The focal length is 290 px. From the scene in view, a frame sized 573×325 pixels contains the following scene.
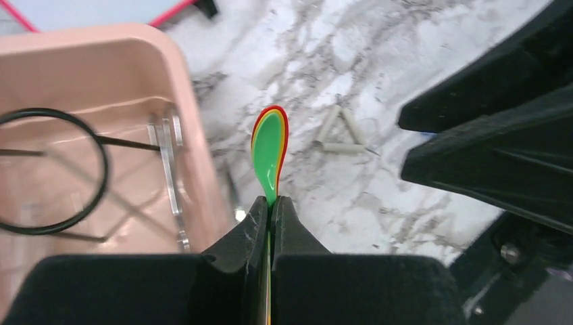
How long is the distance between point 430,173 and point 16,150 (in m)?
0.36

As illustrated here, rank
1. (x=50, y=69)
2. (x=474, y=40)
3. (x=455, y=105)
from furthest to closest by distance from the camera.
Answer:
(x=474, y=40) > (x=50, y=69) > (x=455, y=105)

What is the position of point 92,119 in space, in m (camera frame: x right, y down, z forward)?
(-0.194, -0.046, 0.286)

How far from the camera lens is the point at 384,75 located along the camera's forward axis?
40.3 centimetres

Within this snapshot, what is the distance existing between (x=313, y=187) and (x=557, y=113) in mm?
280

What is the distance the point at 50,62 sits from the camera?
0.620ft

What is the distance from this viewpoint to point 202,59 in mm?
342

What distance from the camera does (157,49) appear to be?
0.19 metres

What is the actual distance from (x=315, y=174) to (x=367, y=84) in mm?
143

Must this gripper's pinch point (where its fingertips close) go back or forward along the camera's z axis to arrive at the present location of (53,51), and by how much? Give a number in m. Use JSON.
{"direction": "forward", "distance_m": 0.030}

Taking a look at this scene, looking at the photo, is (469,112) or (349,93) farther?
(349,93)

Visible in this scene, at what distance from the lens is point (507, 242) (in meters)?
0.42

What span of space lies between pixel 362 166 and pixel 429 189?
108mm

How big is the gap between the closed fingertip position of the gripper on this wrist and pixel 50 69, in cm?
18.2

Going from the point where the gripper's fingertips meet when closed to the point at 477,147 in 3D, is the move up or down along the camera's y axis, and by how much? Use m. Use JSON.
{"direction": "up", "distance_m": 0.026}

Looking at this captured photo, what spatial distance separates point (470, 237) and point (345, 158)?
22.5 centimetres

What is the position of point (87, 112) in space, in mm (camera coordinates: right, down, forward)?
(-189, -50, 271)

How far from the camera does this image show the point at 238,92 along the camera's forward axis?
1.149ft

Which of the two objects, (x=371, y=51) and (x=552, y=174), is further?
(x=371, y=51)

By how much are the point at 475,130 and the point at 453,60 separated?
396mm

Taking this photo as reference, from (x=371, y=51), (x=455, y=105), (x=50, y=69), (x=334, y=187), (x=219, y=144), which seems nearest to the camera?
(x=455, y=105)

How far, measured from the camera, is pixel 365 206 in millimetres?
382

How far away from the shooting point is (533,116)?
0.323 ft

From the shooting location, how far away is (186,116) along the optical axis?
194 mm

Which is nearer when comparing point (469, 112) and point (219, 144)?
point (469, 112)

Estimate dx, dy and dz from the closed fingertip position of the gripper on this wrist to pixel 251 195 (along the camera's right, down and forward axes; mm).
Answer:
(-38, 16, 196)

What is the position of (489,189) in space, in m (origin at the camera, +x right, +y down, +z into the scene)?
(0.084, 0.010, 0.122)
